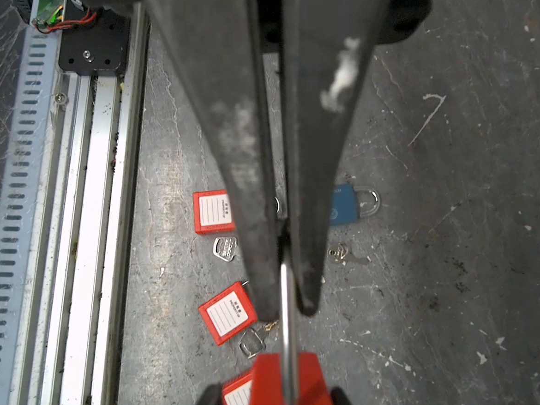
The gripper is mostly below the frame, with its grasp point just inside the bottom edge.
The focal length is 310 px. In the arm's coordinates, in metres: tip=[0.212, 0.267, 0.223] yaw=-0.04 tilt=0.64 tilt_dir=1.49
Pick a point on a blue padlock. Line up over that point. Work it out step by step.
Blue padlock: pixel (347, 212)
Where the gripper would land: (271, 401)
Error right in the picture ~ 0.081 m
Error up in the picture ~ 0.096 m
Picture right, in the arm's axes = (cos(yaw), sin(yaw)) = (cos(-0.04), sin(-0.04)) = (0.999, -0.040)
Picture up, in the arm's axes = (-sin(yaw), cos(yaw)) = (0.040, 0.999)
Move = error right * picture right + error up * picture up = 0.081 * (0.999, -0.040) + 0.096 * (0.040, 0.999) = (0.085, 0.093) m
New position = tip + move = (0.212, 0.267) + (0.085, 0.093) = (0.297, 0.360) m
Distance to move = sqrt(0.085**2 + 0.093**2) = 0.126 m
Lined up to begin with (within 0.02 m)? 0.126 >= 0.02, so no
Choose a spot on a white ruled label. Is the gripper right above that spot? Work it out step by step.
White ruled label: pixel (227, 313)
Where the gripper would land: (271, 401)
Error right in the picture ~ -0.036 m
Error up in the picture ~ 0.007 m
Picture right, in the arm's axes = (cos(yaw), sin(yaw)) = (cos(-0.04), sin(-0.04)) = (0.999, -0.040)
Picture up, in the arm's axes = (-sin(yaw), cos(yaw)) = (0.040, 0.999)
Move = error right * picture right + error up * picture up = -0.036 * (0.999, -0.040) + 0.007 * (0.040, 0.999) = (-0.036, 0.008) m
New position = tip + move = (0.212, 0.267) + (-0.036, 0.008) = (0.176, 0.275) m
Distance to move = sqrt((-0.036)**2 + 0.008**2) = 0.037 m
Lined up (within 0.02 m)? 0.037 >= 0.02, so no
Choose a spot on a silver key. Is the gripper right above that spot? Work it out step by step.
Silver key: pixel (224, 244)
Where the gripper would land: (271, 401)
Error right in the picture ~ -0.042 m
Error up in the picture ~ 0.068 m
Picture right, in the arm's axes = (cos(yaw), sin(yaw)) = (cos(-0.04), sin(-0.04)) = (0.999, -0.040)
Picture up, in the arm's axes = (-sin(yaw), cos(yaw)) = (0.040, 0.999)
Move = error right * picture right + error up * picture up = -0.042 * (0.999, -0.040) + 0.068 * (0.040, 0.999) = (-0.039, 0.070) m
New position = tip + move = (0.212, 0.267) + (-0.039, 0.070) = (0.173, 0.337) m
Distance to move = sqrt((-0.039)**2 + 0.070**2) = 0.080 m
Lined up (within 0.02 m)? 0.080 >= 0.02, so no
